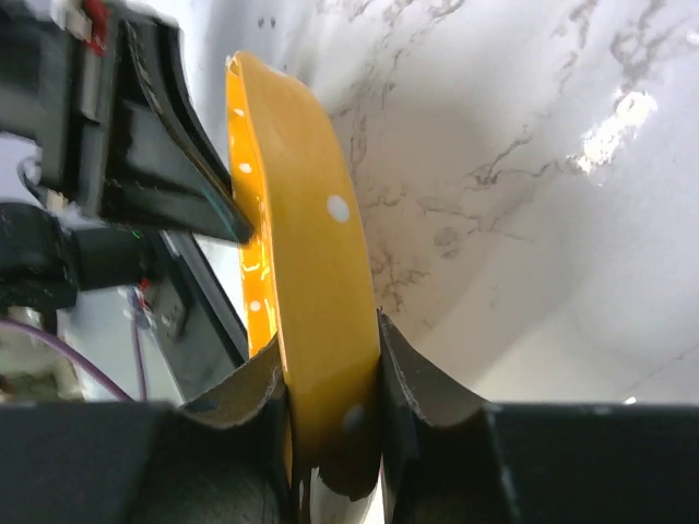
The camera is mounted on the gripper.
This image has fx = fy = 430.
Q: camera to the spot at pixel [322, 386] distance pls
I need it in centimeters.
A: 9.6 cm
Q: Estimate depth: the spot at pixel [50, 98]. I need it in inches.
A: 7.3 in
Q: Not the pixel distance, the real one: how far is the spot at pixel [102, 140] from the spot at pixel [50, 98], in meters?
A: 0.025 m
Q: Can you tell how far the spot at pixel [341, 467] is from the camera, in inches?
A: 4.0 in
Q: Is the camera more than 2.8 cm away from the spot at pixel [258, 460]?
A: yes
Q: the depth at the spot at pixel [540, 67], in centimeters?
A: 13.8 cm
